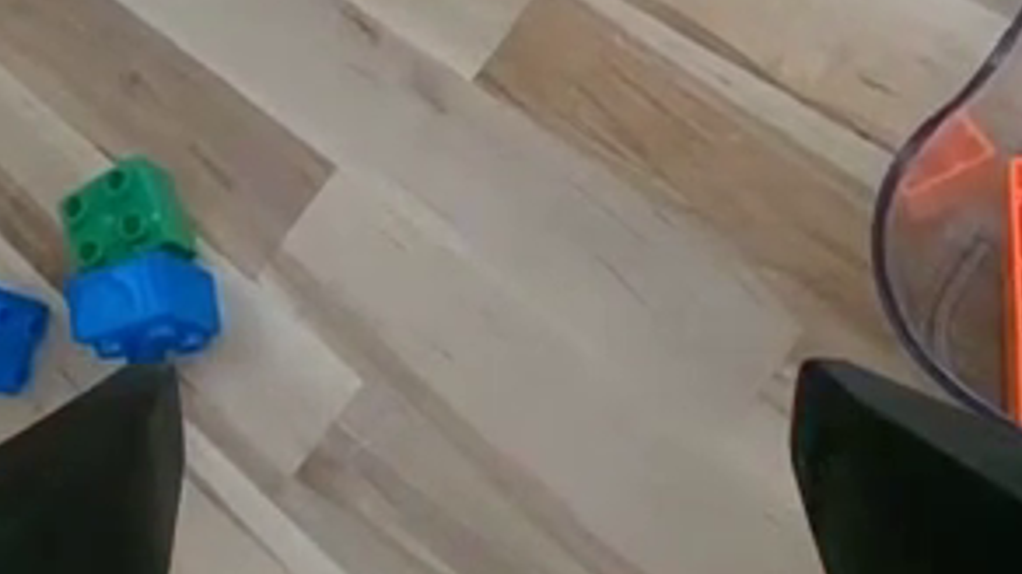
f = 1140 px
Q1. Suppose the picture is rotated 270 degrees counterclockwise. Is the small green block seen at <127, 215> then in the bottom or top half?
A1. Top.

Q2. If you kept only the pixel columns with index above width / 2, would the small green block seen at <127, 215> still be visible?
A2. No.

